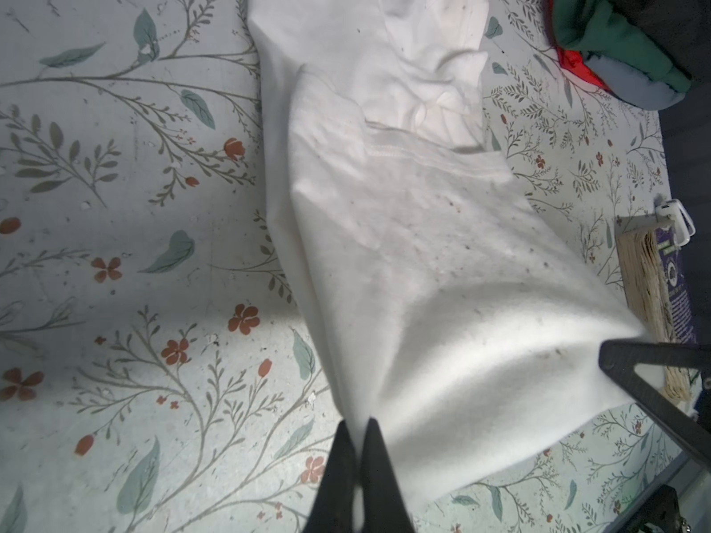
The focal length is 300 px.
Along the viewing direction, how far away is the spot at pixel (141,319)? [m] Number only.
0.150

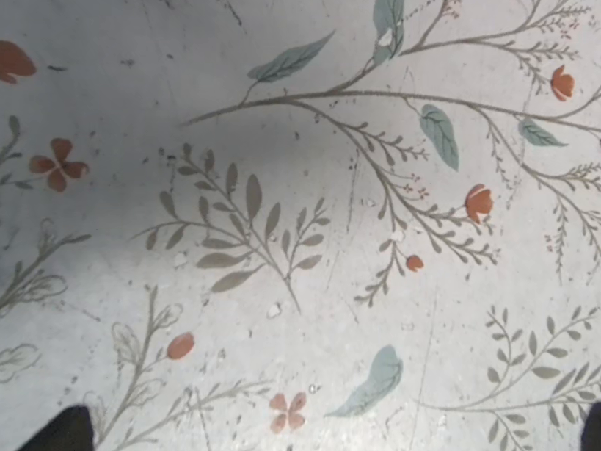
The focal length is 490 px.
Along the viewing direction, how far away is the spot at pixel (94,358)? [m] Number only.
0.140

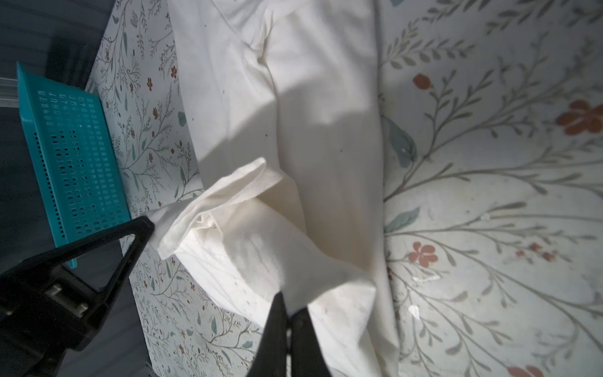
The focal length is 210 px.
Along the viewing direction, how far away is the spot at pixel (503,227)? [m] Number only.
0.115

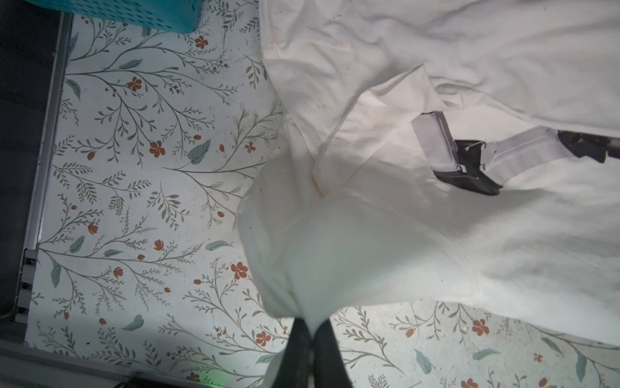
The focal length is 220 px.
Along the viewing direction, how far away is the spot at pixel (459,145)? [m] Number only.
0.236

